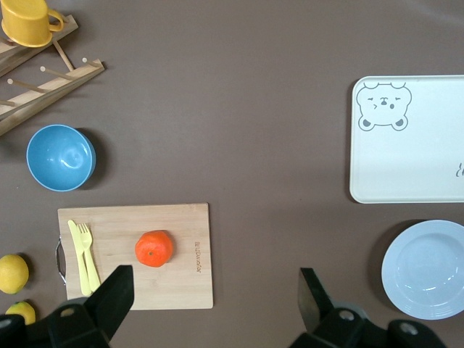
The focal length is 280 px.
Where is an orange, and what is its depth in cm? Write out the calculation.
Position in the image: (154, 246)
Opposite edges: (135, 249), (172, 249)
Size in pixels = 172 − 135 = 37 px
Actual size ≈ 7.4 cm
Distance from the camera = focal length × actual size / size in pixels = 280 × 7.4 / 37 = 56.0 cm
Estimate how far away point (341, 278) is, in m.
0.630
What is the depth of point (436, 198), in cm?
60.6
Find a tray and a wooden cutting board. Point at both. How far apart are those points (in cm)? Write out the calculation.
Tray: at (408, 117), depth ≈ 58.9 cm
Wooden cutting board: at (181, 284), depth ≈ 62.4 cm
Gap in the image plane ≈ 60.7 cm
Depth gap = 62.4 − 58.9 = 3.5 cm
Total distance = √(gap in the image plane² + depth gap²) = √(60.7² + 3.5²) = 60.8 cm
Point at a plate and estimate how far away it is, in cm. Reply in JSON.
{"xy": [423, 266], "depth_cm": 61.7}
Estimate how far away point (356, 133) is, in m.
0.594
